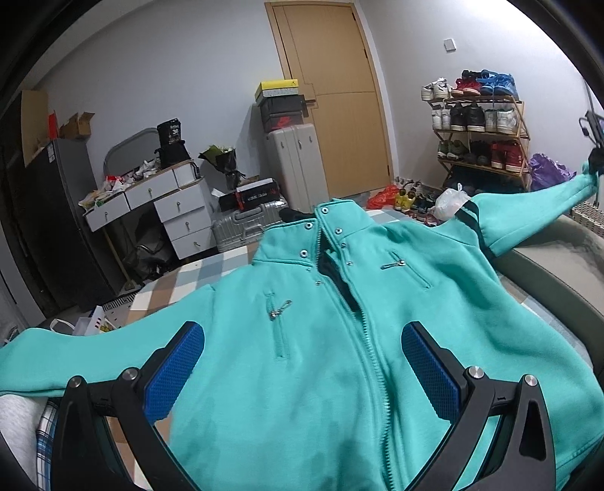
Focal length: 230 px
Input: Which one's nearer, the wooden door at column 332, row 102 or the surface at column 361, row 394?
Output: The surface at column 361, row 394.
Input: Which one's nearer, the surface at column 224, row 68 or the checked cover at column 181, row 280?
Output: The checked cover at column 181, row 280.
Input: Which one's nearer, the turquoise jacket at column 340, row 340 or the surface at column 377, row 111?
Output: The turquoise jacket at column 340, row 340.
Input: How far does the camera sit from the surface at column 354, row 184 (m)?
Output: 1.952 m.
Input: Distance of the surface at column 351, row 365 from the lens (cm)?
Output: 19.1 cm.
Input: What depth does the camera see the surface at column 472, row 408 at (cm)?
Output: 4.5 cm.
